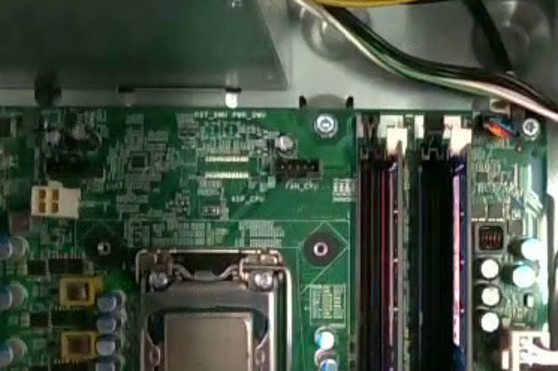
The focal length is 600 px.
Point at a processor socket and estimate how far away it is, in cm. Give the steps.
Location: (208, 364)
Opposite edges: (163, 361), (255, 361)
Span in pixels = 255 - 163 = 92 px
Real span ~ 3.1 cm
Distance = focal length * real span / span in pixels = 600 * 3.1 / 92 = 20.2 cm
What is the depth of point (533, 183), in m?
0.211
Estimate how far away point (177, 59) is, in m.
0.182
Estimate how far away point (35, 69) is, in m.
0.194
